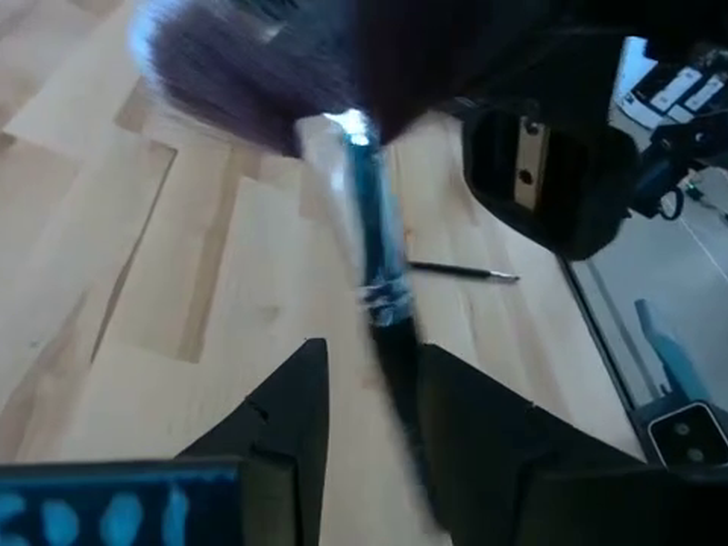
> Estimate the distance that separates the spot at pixel [725, 345] and the spot at pixel [28, 261].
A: 324.9 cm
B: 57.2 cm
C: 182.1 cm
D: 102.1 cm
A
> Tell which is farther away: the spot at pixel [211, 158] or the spot at pixel [725, 345].
A: the spot at pixel [725, 345]
B: the spot at pixel [211, 158]
A
> distance camera the spot at pixel [28, 261]
A: 122.1 cm
B: 67.9 cm
C: 21.0 cm
D: 37.8 cm
C
> Which of the spot at pixel [434, 279] and the spot at pixel [304, 372] is at the front, depth-wise?
A: the spot at pixel [304, 372]
B: the spot at pixel [434, 279]
A
> Of the spot at pixel [252, 182] and the spot at pixel [78, 455], is the latter farther from the camera?
A: No
B: Yes
A
> Say how far the spot at pixel [252, 182] is from the spot at pixel [78, 455].
A: 32.0 cm
B: 20.5 cm
C: 50.0 cm
B
> Calculate the distance from the spot at pixel [304, 372] to the spot at pixel [211, 158].
A: 102.7 cm
B: 27.0 cm
C: 42.2 cm
D: 65.8 cm
B
